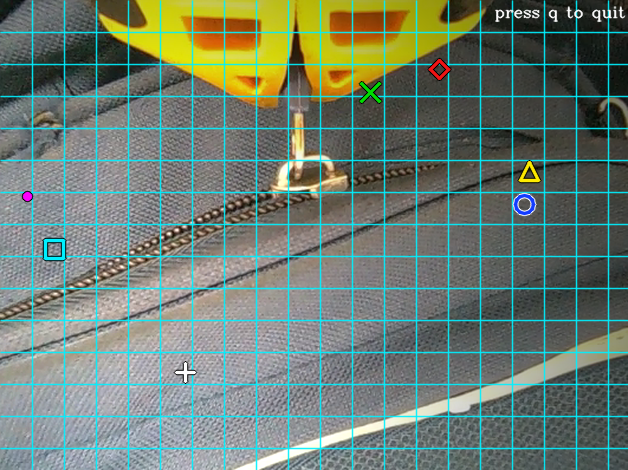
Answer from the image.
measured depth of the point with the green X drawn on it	12 cm
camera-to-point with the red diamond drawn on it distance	12 cm
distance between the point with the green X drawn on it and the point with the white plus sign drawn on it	8 cm
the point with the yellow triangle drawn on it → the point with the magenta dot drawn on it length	11 cm
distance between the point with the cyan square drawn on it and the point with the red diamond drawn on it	11 cm
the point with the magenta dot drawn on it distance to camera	11 cm
